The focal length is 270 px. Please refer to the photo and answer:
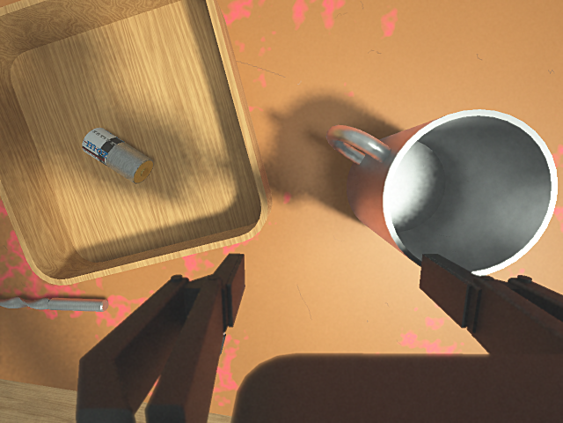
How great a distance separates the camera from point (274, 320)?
27.3 centimetres

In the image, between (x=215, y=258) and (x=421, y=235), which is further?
(x=215, y=258)

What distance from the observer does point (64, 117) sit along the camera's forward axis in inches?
9.78

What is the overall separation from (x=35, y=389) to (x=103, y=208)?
1.448 metres

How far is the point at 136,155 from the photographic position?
0.231 meters

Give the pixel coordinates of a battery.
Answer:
(117, 155)

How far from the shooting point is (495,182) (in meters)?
0.181

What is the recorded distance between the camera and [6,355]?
0.960 feet

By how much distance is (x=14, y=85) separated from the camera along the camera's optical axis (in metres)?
0.246

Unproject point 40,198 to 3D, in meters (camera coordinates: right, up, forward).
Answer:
(-0.219, 0.012, 0.246)

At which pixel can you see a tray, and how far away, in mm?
(145, 103), 243 mm

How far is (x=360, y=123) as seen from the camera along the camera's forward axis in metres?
0.241

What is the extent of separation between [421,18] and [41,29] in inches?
12.32

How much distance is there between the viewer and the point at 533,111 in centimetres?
23.3

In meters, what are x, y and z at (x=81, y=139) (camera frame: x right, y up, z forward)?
(-0.186, 0.066, 0.251)

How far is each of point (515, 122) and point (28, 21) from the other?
339mm

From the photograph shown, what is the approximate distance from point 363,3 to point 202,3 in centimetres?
13.5

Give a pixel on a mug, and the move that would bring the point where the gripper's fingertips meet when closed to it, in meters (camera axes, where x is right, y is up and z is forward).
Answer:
(453,187), offset (0.118, 0.053, 0.081)
